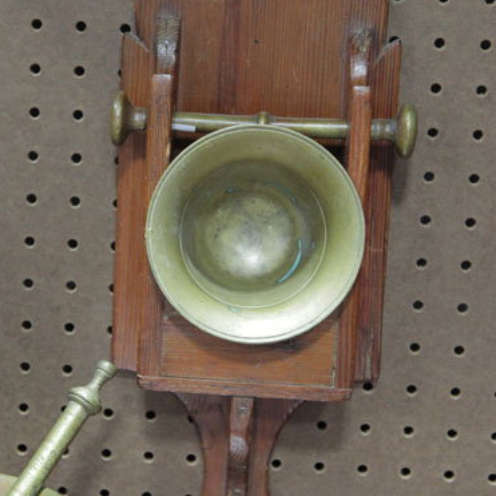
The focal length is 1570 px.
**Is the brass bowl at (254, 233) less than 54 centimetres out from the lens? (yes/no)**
No

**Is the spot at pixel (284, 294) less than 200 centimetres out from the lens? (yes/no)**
Yes

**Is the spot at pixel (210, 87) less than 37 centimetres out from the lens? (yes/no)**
No

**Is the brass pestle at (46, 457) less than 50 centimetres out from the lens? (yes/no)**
No

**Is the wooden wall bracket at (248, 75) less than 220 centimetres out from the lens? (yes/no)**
Yes

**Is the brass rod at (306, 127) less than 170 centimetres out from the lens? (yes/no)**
Yes

